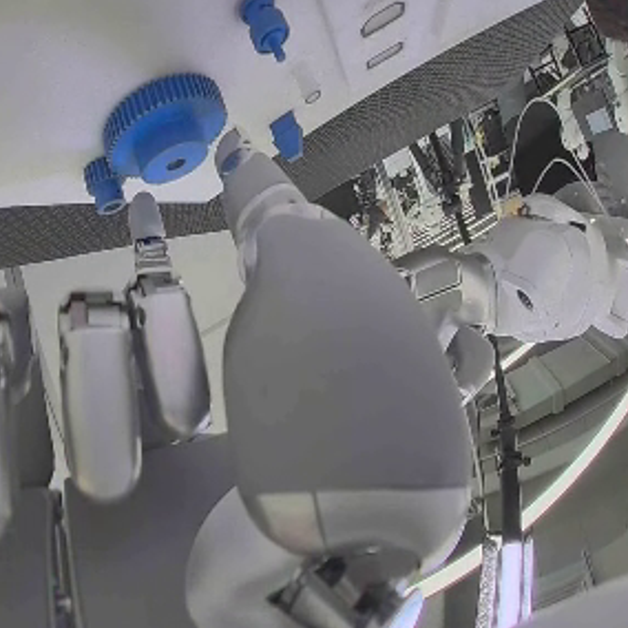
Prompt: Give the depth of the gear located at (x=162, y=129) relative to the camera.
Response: 4.2 inches

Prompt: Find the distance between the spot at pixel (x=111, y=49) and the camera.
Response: 2.6 inches

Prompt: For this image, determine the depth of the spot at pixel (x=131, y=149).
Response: 4.1 inches

